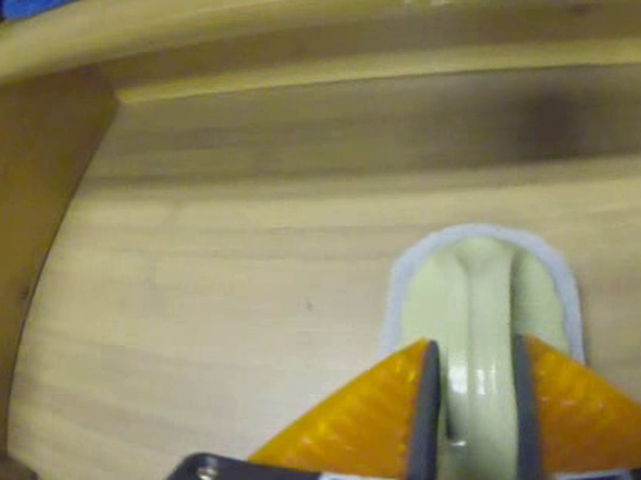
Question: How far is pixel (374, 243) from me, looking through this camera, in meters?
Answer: Around 0.227 m.

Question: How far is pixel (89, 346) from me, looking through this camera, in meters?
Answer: Around 0.241 m.

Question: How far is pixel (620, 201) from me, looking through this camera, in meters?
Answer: Around 0.199 m.

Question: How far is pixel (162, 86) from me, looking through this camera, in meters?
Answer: Around 0.327 m.

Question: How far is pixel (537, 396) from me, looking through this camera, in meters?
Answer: Around 0.109 m.

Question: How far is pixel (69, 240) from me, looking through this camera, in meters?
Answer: Around 0.288 m.

